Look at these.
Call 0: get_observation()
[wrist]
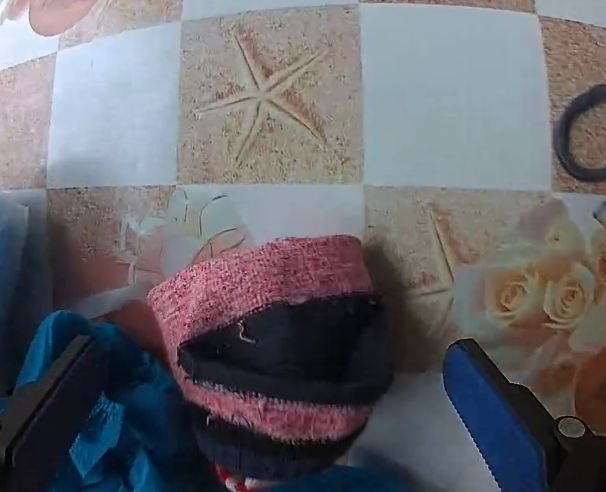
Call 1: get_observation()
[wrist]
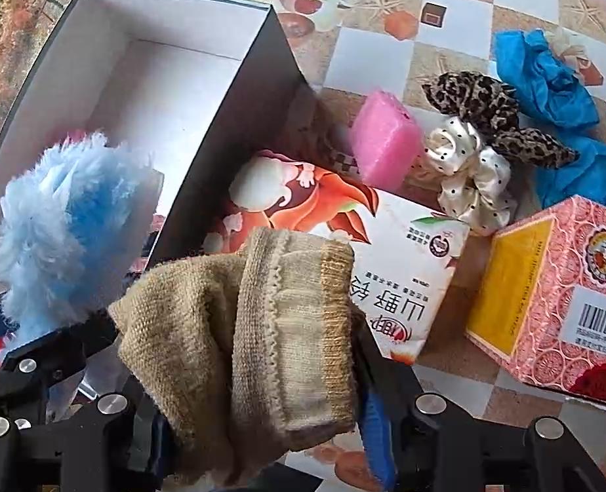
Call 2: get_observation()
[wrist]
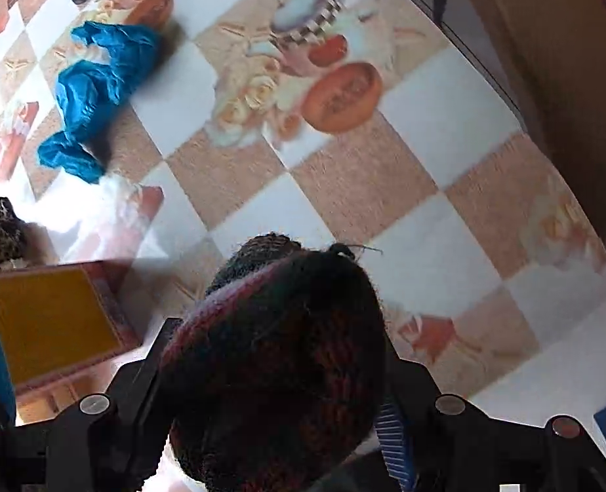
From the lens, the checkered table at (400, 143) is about 22.2 centimetres away.
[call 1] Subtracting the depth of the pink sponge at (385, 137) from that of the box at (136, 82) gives 12.0 centimetres.
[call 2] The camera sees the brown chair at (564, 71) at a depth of 28.6 centimetres.
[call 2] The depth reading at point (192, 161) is 25.8 centimetres.
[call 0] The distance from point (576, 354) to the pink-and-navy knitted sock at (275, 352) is 11.2 centimetres.
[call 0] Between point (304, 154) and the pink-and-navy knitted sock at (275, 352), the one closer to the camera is the pink-and-navy knitted sock at (275, 352).
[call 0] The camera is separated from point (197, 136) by 13.4 centimetres.
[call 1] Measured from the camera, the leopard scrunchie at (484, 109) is 24.0 centimetres away.
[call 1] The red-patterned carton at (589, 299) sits 12.6 centimetres from the camera.
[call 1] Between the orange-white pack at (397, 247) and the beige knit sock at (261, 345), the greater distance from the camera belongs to the orange-white pack.
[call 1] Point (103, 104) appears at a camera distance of 35.7 centimetres.
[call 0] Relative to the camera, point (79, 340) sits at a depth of 9.9 centimetres.
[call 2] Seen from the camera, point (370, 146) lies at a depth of 22.7 centimetres.
